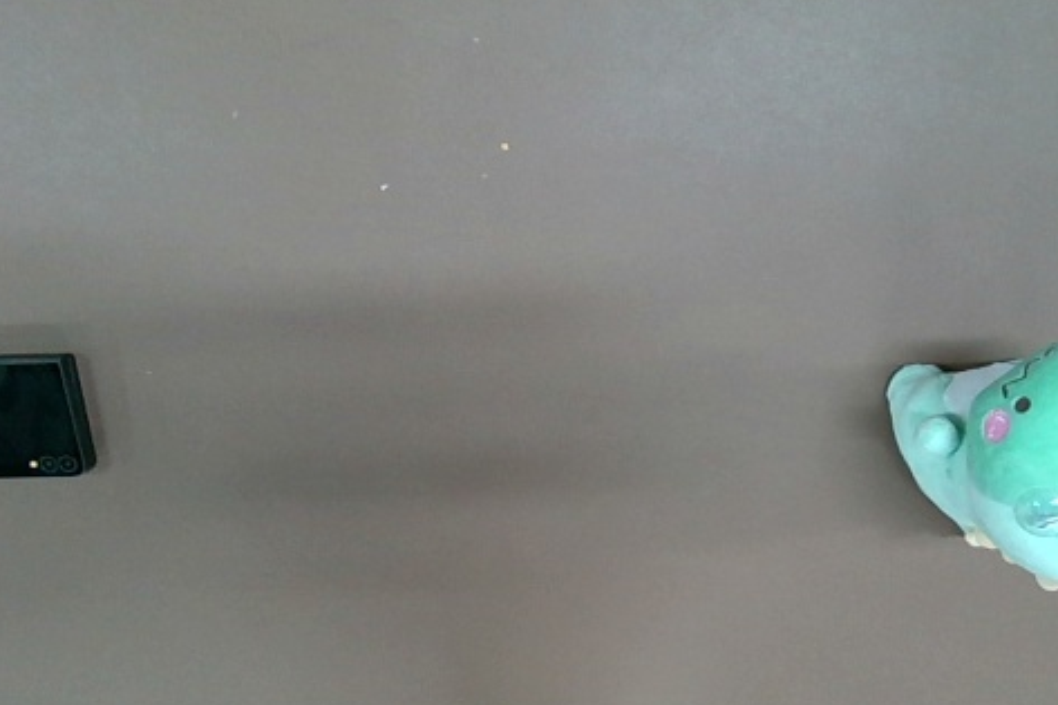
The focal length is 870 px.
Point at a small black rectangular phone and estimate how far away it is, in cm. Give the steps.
Pixel: (23, 415)
Edge pixels: (21, 354), (27, 474)
Span in the image = sqrt((27 - 21)^2 + (474 - 354)^2) = 120 px
Real span ≈ 8.4 cm
Distance from the camera = focal length * real span / span in the image = 870 * 8.4 / 120 = 60.9 cm
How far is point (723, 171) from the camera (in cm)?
53.9
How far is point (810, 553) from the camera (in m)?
0.621
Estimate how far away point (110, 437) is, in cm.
59.4
